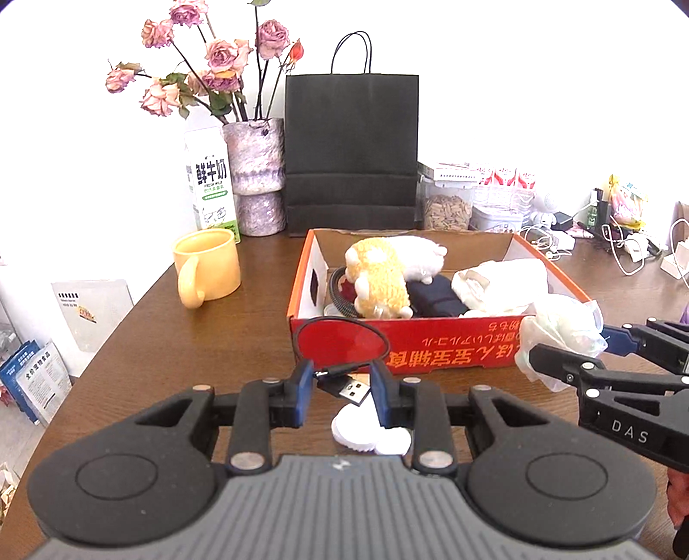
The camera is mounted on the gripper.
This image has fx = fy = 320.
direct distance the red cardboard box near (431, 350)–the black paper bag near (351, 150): 425 mm
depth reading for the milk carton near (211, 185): 537 mm
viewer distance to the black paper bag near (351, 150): 564 mm
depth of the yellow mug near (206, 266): 404 mm
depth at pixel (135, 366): 308 mm
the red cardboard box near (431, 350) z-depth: 286 mm
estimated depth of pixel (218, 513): 42 mm
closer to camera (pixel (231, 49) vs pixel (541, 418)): pixel (541, 418)
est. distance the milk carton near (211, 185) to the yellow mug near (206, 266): 216 mm
